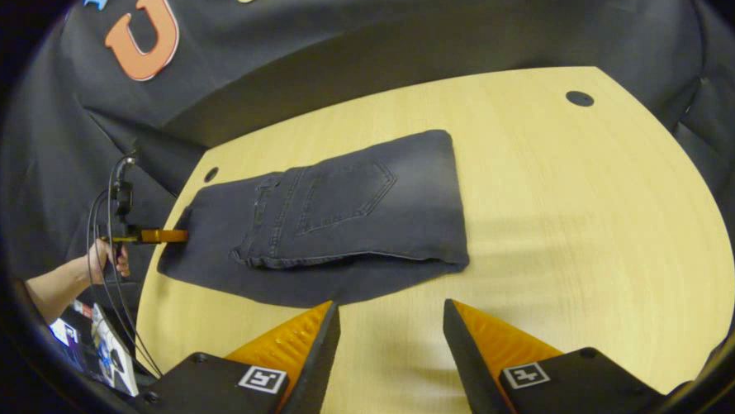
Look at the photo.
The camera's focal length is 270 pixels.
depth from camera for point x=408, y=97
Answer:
48.7 cm.
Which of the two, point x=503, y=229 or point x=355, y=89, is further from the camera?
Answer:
Point x=355, y=89.
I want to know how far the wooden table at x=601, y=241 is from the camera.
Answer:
20.7 cm.
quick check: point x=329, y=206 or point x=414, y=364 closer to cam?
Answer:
Point x=414, y=364.
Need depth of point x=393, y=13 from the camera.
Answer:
34.2 cm.
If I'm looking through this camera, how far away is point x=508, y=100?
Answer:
38.7 cm.
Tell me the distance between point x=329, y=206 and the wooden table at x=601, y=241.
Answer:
33.1 cm.
